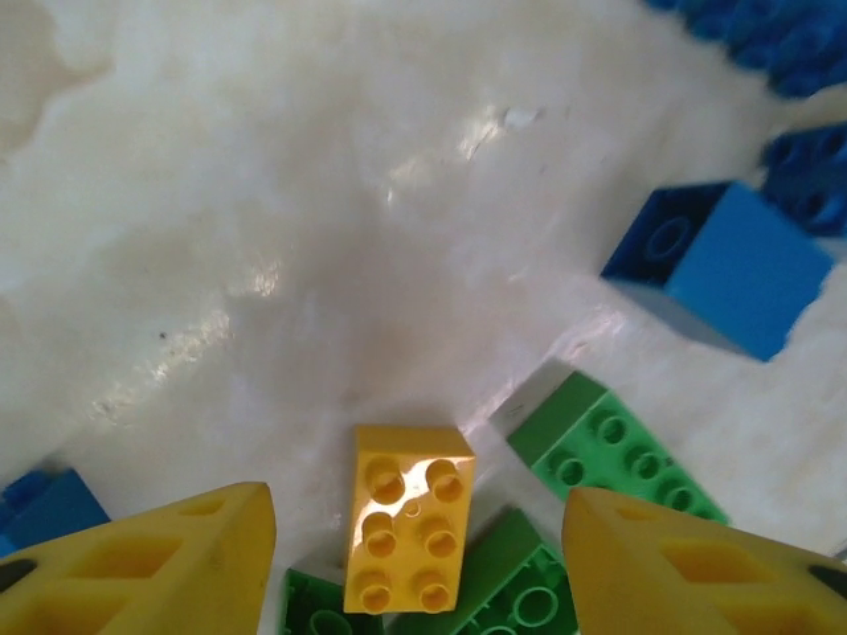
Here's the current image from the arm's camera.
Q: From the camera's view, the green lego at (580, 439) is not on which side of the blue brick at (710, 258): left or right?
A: right
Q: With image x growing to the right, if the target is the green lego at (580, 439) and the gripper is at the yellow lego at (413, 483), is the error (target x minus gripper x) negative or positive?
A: positive
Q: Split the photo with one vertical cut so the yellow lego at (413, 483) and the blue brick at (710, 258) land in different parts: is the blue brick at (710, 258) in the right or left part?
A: right
